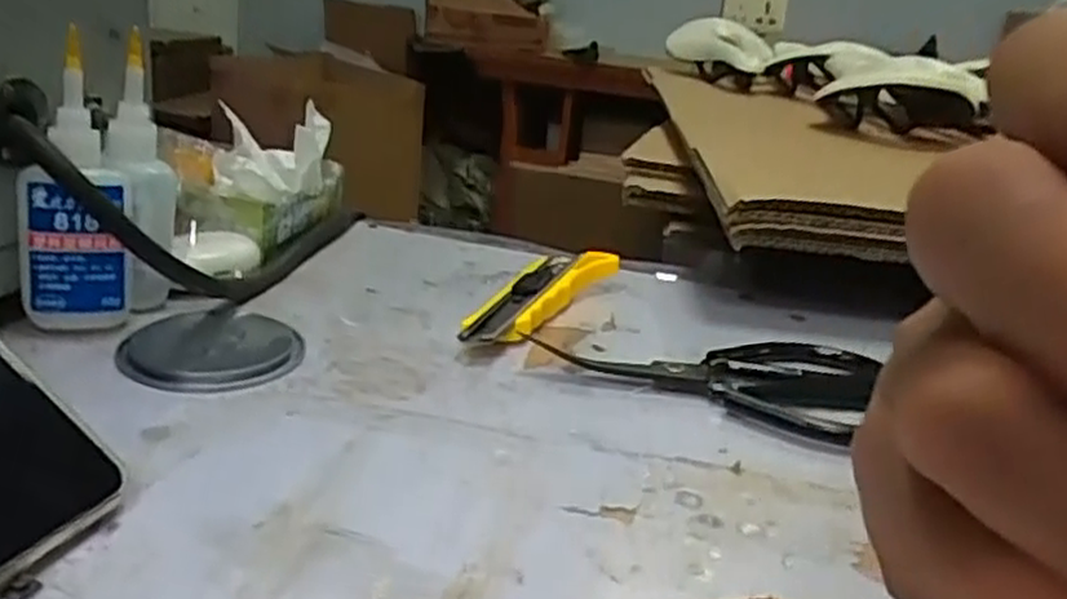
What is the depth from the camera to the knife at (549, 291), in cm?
49.6
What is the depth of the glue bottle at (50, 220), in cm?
41.0
